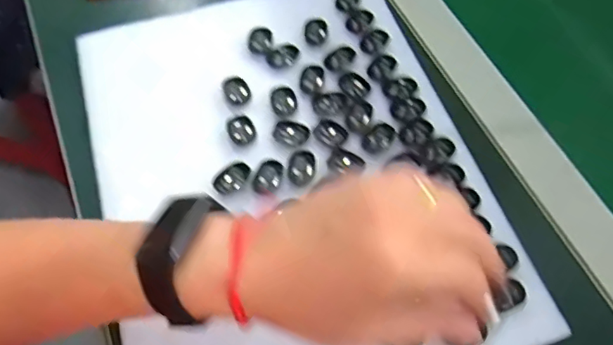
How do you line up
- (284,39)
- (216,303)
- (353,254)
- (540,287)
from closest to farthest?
(353,254) < (216,303) < (540,287) < (284,39)

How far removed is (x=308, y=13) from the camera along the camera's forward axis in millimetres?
461

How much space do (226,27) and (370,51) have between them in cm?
12.1

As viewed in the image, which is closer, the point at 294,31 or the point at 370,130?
the point at 370,130

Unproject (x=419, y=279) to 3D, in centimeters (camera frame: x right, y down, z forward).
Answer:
(4.9, 4.6, 23.5)

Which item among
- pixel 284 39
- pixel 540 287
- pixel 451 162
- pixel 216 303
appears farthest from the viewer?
pixel 284 39

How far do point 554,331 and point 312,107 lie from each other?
22.3 centimetres

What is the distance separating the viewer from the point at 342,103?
0.41m

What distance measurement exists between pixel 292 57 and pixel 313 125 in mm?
69

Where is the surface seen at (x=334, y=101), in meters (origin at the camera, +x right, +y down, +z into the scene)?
(0.022, -0.054, 0.415)

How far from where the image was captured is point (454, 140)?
398 mm

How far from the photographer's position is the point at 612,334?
0.34m

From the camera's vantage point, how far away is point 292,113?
412mm

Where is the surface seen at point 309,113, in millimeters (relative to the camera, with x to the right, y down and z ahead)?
(2, -45, 411)

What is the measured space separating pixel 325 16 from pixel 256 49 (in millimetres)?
69

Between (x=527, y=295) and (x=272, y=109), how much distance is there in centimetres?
21.8

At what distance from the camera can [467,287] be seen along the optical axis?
24.7 centimetres

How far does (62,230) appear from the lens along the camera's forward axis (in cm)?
29.5

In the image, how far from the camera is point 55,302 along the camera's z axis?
0.30m

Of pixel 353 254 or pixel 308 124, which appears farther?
pixel 308 124

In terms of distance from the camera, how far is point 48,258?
29.4 centimetres

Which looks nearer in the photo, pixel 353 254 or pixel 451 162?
pixel 353 254

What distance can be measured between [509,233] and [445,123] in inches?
3.70
